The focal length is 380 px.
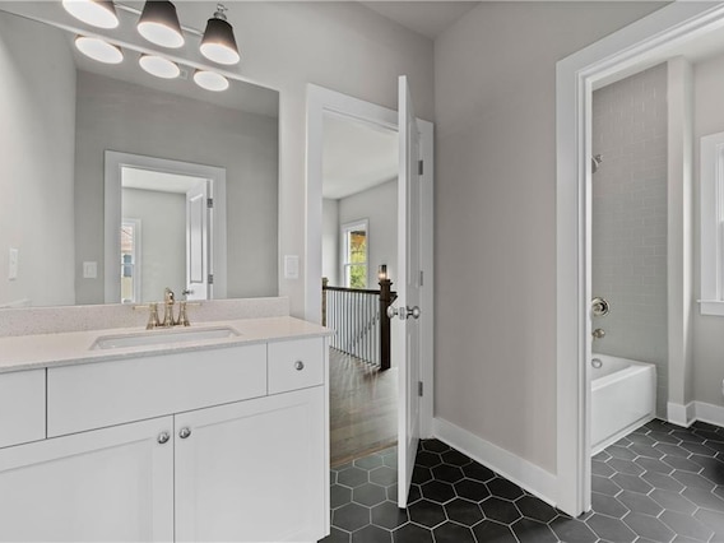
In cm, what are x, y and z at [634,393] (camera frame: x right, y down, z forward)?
(188, 84, 250)

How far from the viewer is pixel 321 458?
4.86 ft

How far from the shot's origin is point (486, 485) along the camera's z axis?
1.94m

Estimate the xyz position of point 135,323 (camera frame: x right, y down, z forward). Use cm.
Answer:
(-95, 22, 163)

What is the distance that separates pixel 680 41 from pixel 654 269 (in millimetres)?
1896

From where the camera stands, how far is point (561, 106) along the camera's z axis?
5.61 ft

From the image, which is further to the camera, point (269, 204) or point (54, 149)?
point (269, 204)

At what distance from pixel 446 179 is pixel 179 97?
1555 mm

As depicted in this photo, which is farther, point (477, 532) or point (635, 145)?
point (635, 145)

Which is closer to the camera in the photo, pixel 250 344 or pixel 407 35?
pixel 250 344

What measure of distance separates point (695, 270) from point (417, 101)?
2379mm

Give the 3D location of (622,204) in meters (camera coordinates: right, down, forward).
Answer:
(2.09, -0.54, 2.91)

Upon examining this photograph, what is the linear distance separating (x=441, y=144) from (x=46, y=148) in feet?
6.64

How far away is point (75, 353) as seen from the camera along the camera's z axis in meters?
1.13

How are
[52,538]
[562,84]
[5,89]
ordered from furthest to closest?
[562,84] > [5,89] > [52,538]

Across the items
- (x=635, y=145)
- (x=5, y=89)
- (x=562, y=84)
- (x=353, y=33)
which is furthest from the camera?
(x=635, y=145)

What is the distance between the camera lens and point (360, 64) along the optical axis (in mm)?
2204

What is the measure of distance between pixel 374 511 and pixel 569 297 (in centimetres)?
134

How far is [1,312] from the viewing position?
4.56ft

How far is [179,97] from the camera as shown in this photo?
68.9 inches

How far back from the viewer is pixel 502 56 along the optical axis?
203cm

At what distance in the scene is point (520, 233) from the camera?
1.94m

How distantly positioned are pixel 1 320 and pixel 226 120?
1.20m
